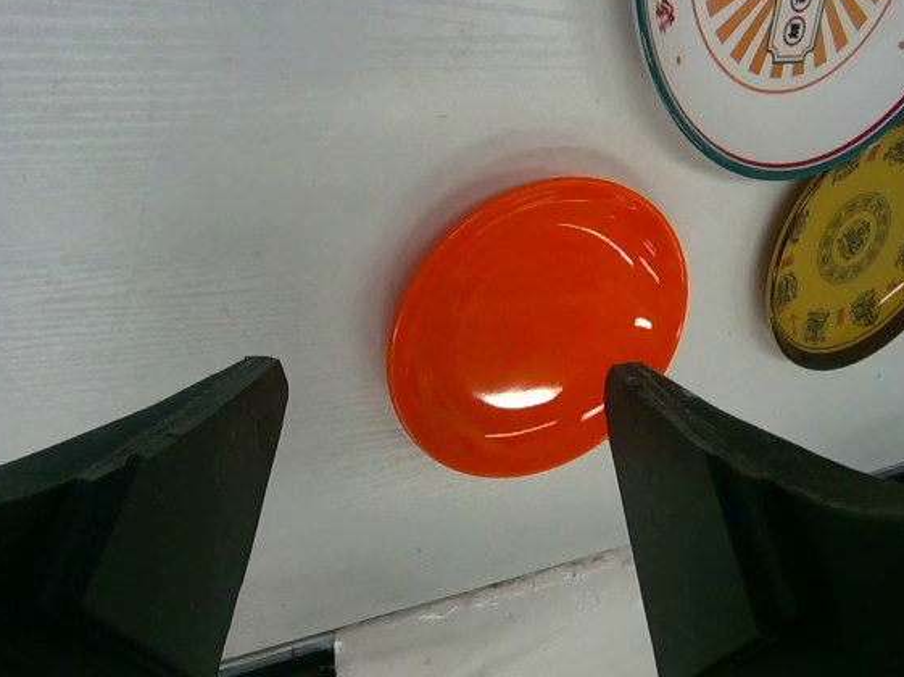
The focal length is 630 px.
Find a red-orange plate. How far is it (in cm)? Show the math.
Location: (559, 282)
Endpoints: (426, 450), (643, 199)
Size in the image = √((643 - 426)² + (450 - 199)²) = 332 px
Physical size ≈ 14.6 cm
Distance from the camera = focal length × physical size / size in the image = 630 × 14.6 / 332 = 27.7 cm
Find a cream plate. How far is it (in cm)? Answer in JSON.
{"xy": [796, 23], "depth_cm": 28.0}
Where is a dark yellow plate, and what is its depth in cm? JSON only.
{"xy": [870, 237], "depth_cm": 35.9}
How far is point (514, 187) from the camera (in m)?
0.263
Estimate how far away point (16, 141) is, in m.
0.193
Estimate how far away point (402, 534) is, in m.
0.322
